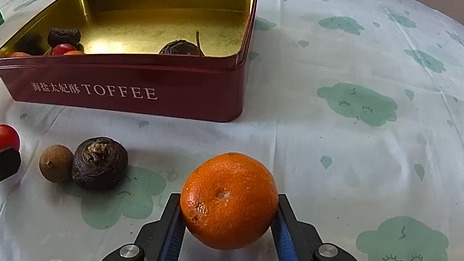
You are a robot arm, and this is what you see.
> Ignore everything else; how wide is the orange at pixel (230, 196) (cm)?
That'd be about 3.8cm.
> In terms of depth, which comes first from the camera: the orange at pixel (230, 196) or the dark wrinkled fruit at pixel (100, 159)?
That would be the orange.
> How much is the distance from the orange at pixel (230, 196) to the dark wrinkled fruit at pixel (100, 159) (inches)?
Around 3.3in.
